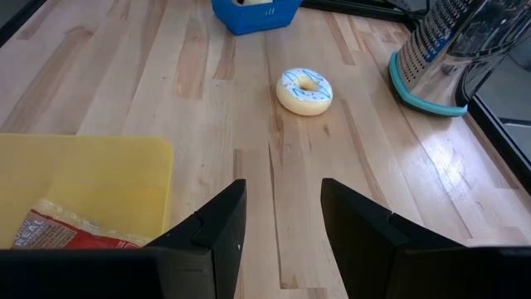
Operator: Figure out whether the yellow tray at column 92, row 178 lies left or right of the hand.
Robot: left
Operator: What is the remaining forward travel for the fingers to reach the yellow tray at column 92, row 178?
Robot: 140 millimetres
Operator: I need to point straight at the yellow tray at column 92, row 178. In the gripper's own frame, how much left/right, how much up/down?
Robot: 179 millimetres to the left and 65 millimetres down
